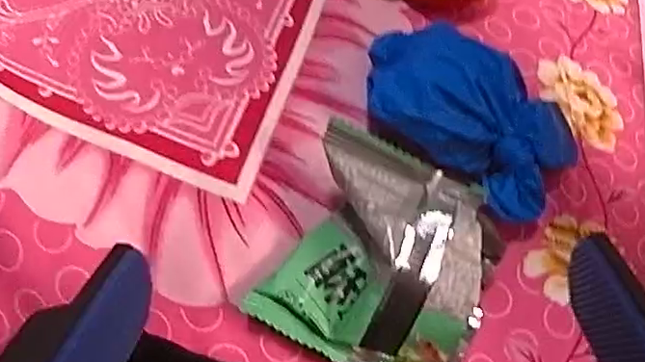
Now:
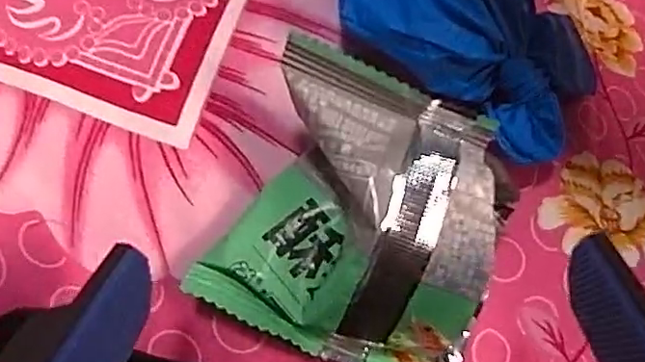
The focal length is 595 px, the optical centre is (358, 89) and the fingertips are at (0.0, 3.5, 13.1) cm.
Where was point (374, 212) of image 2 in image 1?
[390, 253]
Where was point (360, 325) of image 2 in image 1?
[377, 341]
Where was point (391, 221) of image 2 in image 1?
[403, 261]
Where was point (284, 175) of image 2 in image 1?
[321, 226]
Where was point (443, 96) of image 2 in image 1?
[446, 168]
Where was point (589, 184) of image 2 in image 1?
[568, 240]
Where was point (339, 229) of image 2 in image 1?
[363, 268]
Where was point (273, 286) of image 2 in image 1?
[311, 309]
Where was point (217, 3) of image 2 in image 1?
[268, 87]
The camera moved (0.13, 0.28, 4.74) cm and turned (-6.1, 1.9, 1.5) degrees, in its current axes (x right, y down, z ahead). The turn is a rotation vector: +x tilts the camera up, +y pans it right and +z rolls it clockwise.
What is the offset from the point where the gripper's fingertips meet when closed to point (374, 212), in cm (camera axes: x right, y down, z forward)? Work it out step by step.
Match in image 1: (390, 253)
Lens distortion: too large to triangulate
Estimated depth ≈ 12.9 cm
Right of the camera = (x - centre x) * depth / focal length = (374 - 358) * 12.9 / 595 = 0.3 cm
Down from the camera = (y - centre y) * depth / focal length = (212 - 89) * 12.9 / 595 = 2.7 cm
Offset = (right, down, depth) - fingertips = (0.3, 2.7, 12.9) - (0.0, 3.5, 13.1) = (0.3, -0.8, -0.2) cm
If I closed now, would that point be between the fingertips? yes
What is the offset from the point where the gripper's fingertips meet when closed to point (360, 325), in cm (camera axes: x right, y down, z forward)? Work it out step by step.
Match in image 1: (377, 341)
Lens distortion: too large to triangulate
Estimated depth ≈ 13.3 cm
Right of the camera ≈ 0.0 cm
Down from the camera ≈ 5.6 cm
Offset = (right, down, depth) - fingertips = (0.0, 5.6, 13.3) - (0.0, 3.5, 13.1) = (0.0, 2.1, 0.2) cm
If I closed now, would that point be between the fingertips? no
